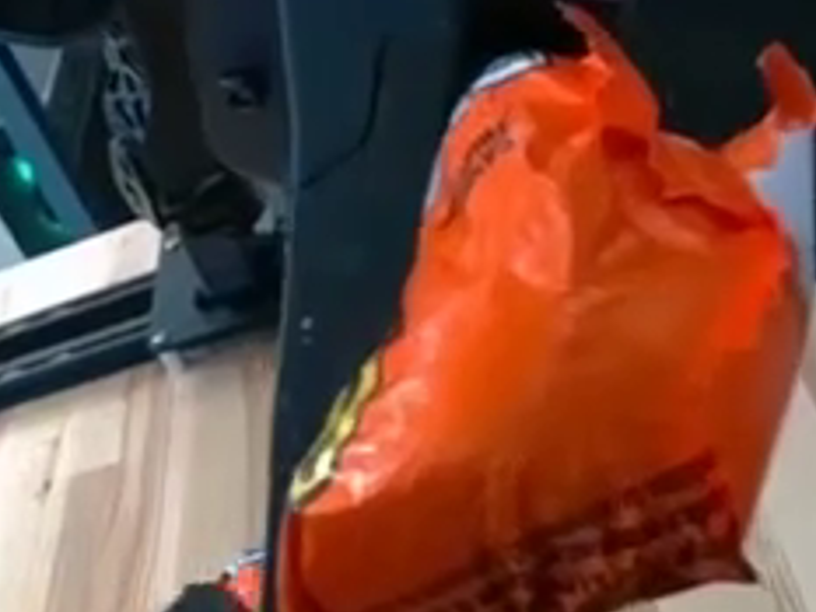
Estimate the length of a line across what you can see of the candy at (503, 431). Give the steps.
True size ≈ 2.6 cm
Edge pixels: (362, 364), (744, 547)
Size in the image = √((744 − 362)² + (547 − 364)²) = 424 px
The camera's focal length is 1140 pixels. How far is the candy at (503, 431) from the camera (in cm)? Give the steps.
Depth = focal length × true size / size in the image = 1140 × 2.6 / 424 = 7.0 cm
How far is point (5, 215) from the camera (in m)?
2.31
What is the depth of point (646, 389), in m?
0.07
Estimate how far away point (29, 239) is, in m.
2.31
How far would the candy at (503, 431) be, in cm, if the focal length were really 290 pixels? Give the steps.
Depth = focal length × true size / size in the image = 290 × 2.6 / 424 = 1.8 cm
